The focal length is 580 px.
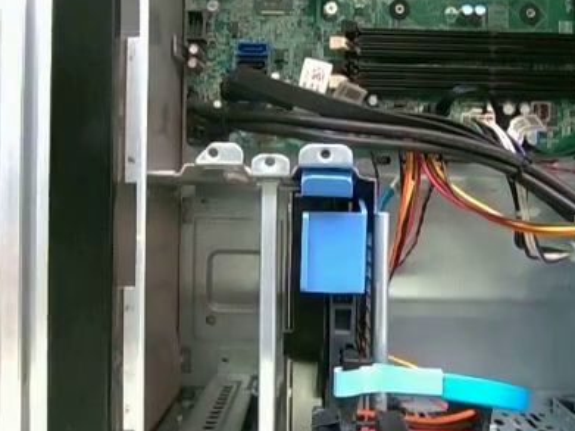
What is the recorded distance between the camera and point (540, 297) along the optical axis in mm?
340

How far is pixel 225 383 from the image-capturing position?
0.330 metres

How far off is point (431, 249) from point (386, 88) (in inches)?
3.87

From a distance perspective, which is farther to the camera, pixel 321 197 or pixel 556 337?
pixel 556 337

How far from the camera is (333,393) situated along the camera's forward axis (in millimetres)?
190

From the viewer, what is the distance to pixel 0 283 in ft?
1.161

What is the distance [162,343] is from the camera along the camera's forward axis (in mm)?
288

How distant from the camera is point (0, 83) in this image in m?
0.351

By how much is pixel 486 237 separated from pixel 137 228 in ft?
0.752

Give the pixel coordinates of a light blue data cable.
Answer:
(430, 387)

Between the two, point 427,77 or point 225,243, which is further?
point 225,243

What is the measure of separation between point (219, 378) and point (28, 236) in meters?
0.141

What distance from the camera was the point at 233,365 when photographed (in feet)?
1.129

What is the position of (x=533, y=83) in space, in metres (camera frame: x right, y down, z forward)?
(0.138, -0.074, 0.315)

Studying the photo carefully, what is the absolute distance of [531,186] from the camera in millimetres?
262

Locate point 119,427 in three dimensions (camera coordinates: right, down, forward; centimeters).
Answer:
(-5.1, 6.4, 18.1)
